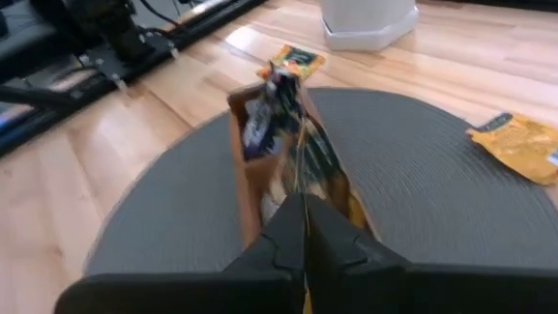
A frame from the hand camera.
Need the farther of point <474, 150> and the orange packet at <294, 58> from the camera. Answer in JSON.
Answer:
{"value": "orange packet at <294, 58>"}
Need the farther of point <143, 69> and point <190, 290> from the camera. Answer in JSON.
Answer:
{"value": "point <143, 69>"}
Need the farther of point <254, 155> and point <498, 31> from the camera. Answer in JSON.
Answer:
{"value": "point <498, 31>"}
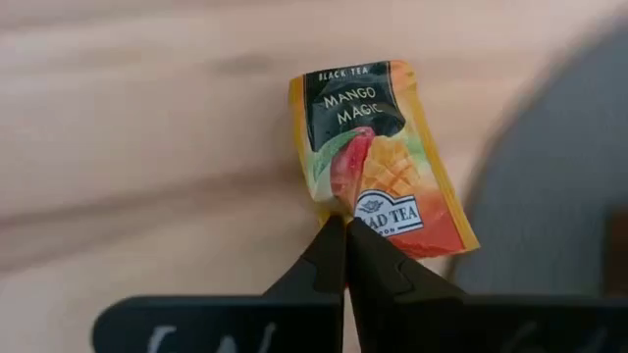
Need the farther of point <534, 89> and point <377, 75> from the camera. Answer in JSON.
Answer:
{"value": "point <534, 89>"}
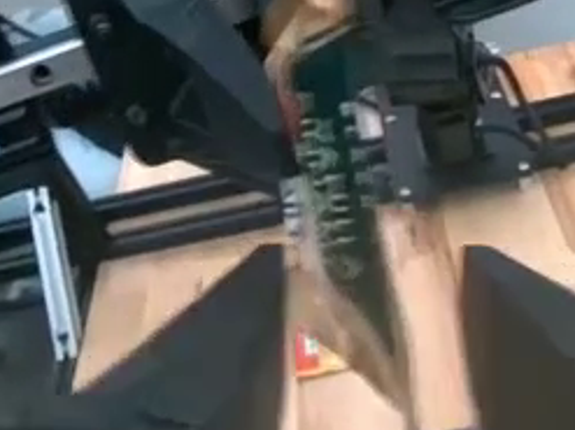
Need the farther of the held packet at <338, 180> and point <77, 231> from the camera. Answer in JSON.
Answer:
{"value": "point <77, 231>"}
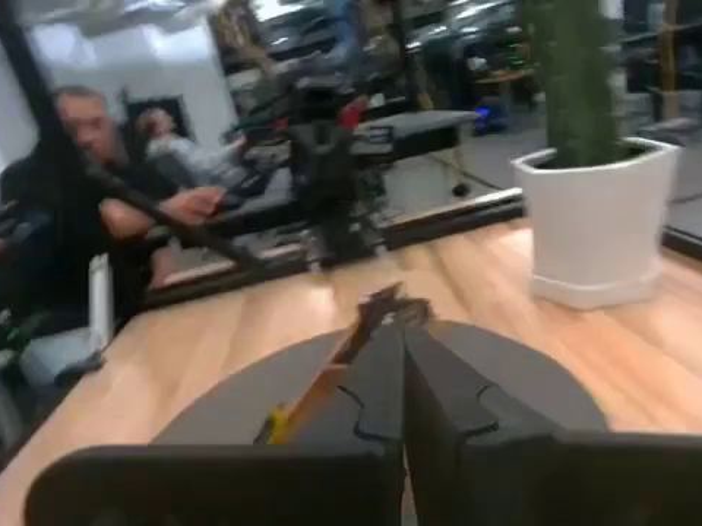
Need the farther of point <111, 205> and point <420, 152> from the camera. Answer in JSON.
Answer:
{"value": "point <420, 152>"}
